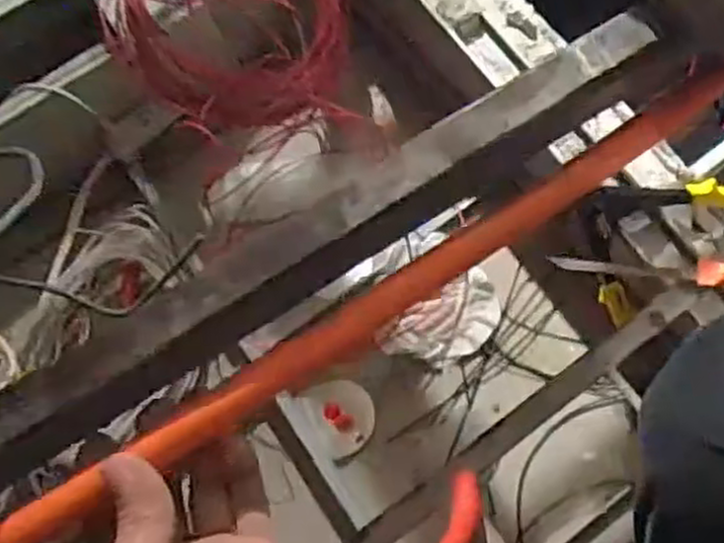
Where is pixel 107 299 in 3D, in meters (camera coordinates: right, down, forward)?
(-0.330, 0.036, 1.085)

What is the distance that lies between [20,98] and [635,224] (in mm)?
780

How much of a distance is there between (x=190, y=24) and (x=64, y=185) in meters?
0.297

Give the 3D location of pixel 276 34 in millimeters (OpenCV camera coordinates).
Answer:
(-114, -331, 1087)

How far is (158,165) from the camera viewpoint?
1.093 meters

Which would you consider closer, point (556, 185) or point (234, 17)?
point (556, 185)

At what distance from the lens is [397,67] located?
3.733 feet

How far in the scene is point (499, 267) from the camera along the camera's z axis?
0.999 m

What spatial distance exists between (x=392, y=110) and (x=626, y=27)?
0.794 m

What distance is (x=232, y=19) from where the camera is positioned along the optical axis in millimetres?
1064

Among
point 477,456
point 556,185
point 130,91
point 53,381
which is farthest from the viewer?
point 130,91

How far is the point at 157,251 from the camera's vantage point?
109.1cm

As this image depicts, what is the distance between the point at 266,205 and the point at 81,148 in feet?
0.923

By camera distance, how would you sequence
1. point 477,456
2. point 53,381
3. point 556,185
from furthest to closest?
point 53,381 → point 477,456 → point 556,185

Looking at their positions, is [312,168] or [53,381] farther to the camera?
[312,168]

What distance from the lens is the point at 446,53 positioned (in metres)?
1.124

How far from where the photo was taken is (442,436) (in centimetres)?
97.2

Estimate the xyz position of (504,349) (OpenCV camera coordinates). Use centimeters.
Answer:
(18.8, 10.2, 98.5)

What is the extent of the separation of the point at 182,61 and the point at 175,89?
38mm

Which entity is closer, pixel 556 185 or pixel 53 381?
pixel 556 185

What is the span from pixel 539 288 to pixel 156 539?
28.98 inches

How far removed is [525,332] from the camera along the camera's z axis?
986 millimetres

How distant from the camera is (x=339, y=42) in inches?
43.89
